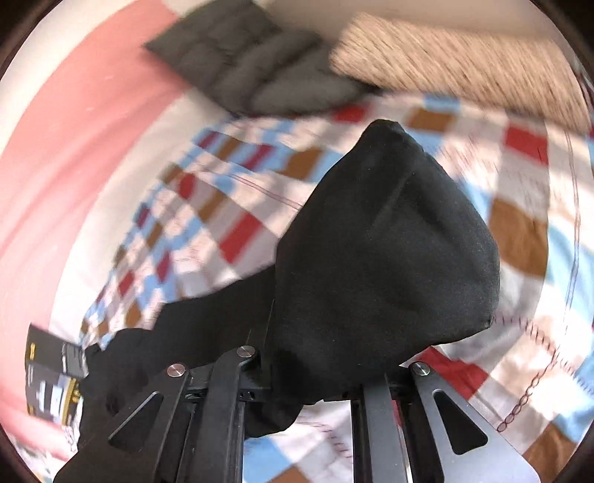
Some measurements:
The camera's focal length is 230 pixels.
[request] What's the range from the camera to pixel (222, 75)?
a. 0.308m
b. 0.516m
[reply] b
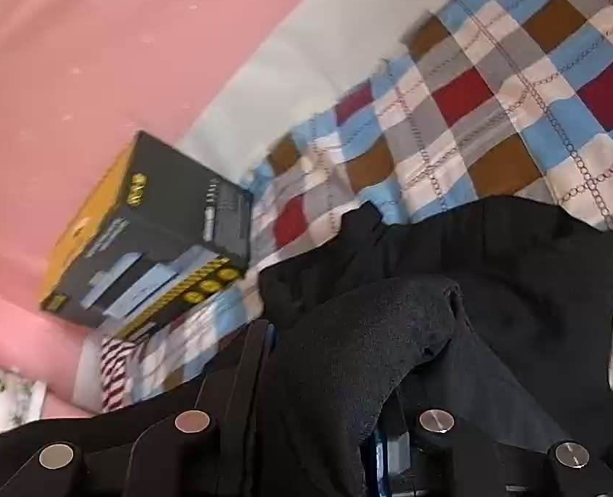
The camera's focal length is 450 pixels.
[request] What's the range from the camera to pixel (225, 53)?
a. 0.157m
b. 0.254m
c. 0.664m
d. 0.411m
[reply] c
